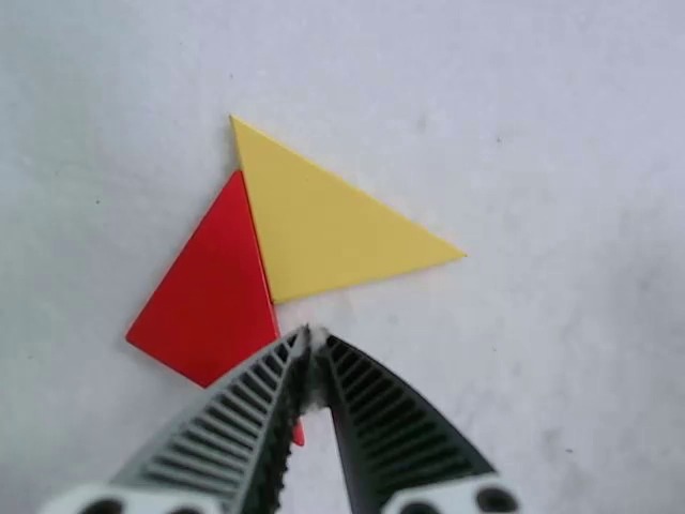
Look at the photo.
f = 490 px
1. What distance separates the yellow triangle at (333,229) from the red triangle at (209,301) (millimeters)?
The distance is about 47 millimeters.
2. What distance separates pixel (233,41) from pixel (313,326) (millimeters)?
The distance is about 99 millimeters.
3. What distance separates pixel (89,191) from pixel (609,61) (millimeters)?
The distance is about 179 millimeters.
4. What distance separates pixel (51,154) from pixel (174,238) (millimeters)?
The distance is about 51 millimeters.
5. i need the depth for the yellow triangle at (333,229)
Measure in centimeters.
About 15.7 centimeters from the camera.
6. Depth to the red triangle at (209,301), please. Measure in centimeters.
The camera is 15.9 centimeters from the red triangle at (209,301).
